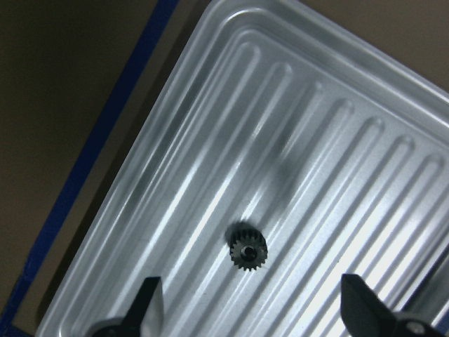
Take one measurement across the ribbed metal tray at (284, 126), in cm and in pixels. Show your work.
Actual size ~ 19.2 cm
Edge pixels: (131, 149), (409, 297)
Size in the image = sqrt((409 - 131)**2 + (297 - 149)**2) = 315 px
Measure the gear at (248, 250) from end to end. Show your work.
Actual size ~ 2.3 cm
Edge pixels: (248, 229), (248, 269)
Size in the image = 269 - 229 = 40 px
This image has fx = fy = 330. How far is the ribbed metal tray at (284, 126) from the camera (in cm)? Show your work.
Depth = focal length * actual size / size in the image = 330 * 19.2 / 315 = 20.1 cm
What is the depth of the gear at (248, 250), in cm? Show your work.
Depth = focal length * actual size / size in the image = 330 * 2.3 / 40 = 19.0 cm
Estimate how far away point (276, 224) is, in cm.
19.7
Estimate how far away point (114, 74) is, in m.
0.186
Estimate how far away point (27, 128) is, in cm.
19.2
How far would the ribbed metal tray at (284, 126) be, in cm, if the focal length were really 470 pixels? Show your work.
Depth = focal length * actual size / size in the image = 470 * 19.2 / 315 = 28.6 cm
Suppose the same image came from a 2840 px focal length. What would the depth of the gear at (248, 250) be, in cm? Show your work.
Depth = focal length * actual size / size in the image = 2840 * 2.3 / 40 = 163.3 cm
